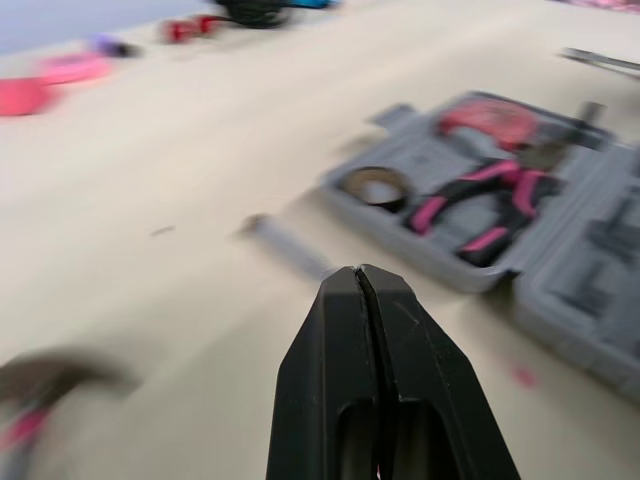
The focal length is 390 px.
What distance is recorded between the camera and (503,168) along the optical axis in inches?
10.47

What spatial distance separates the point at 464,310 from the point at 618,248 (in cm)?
10.0

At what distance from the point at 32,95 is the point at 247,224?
1.023 feet

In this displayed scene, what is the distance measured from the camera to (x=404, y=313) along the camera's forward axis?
72 millimetres

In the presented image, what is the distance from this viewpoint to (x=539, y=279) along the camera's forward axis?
0.655ft

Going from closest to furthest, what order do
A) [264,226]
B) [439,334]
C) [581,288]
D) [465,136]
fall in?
[439,334]
[581,288]
[264,226]
[465,136]

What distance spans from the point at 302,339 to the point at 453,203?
0.199m

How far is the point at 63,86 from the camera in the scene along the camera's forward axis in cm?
44.3

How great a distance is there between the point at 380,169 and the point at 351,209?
47 mm

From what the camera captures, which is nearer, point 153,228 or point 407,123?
point 153,228

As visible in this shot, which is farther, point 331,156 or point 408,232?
point 331,156

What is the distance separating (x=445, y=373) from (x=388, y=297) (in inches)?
0.71

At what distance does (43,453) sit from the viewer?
0.150 meters

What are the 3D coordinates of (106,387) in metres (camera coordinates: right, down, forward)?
(-0.093, 0.066, 0.170)

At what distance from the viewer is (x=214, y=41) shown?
1.806ft

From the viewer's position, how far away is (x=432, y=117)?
0.331m

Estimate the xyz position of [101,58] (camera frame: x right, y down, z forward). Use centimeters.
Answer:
(-28.1, -22.7, 50.4)

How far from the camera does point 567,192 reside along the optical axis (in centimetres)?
25.3

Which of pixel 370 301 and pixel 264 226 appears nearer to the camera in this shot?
pixel 370 301

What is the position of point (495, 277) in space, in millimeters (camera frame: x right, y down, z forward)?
(89, 21, 202)

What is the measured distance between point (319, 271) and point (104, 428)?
12.2 cm

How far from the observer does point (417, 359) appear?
0.063 metres

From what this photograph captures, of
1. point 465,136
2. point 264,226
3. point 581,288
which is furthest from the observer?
point 465,136
